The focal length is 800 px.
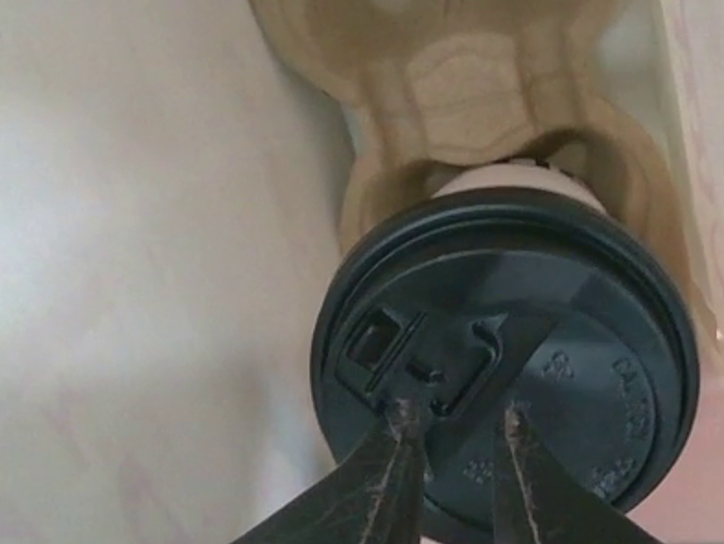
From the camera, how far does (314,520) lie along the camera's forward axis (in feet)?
0.296

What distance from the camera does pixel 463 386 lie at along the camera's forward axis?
163 millimetres

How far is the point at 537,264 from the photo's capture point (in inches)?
6.01

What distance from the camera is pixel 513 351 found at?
160 mm
